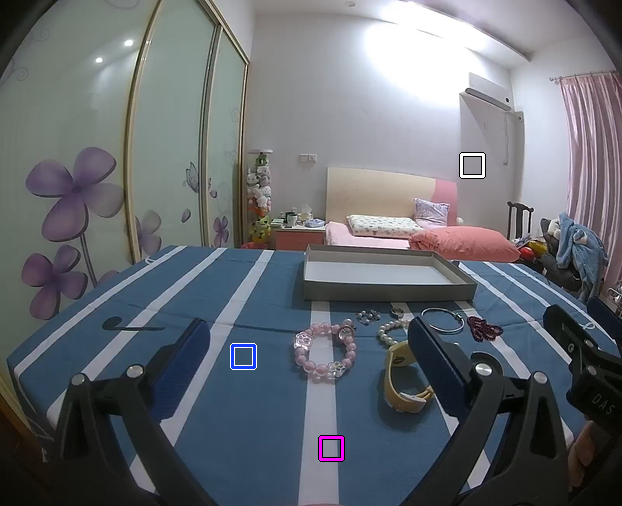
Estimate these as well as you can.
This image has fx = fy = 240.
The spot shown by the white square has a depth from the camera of 222.2 centimeters.
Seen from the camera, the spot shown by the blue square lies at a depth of 24.6 centimeters.
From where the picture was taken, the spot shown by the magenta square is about 14.4 centimeters away.
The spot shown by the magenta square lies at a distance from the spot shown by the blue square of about 14.3 centimeters.
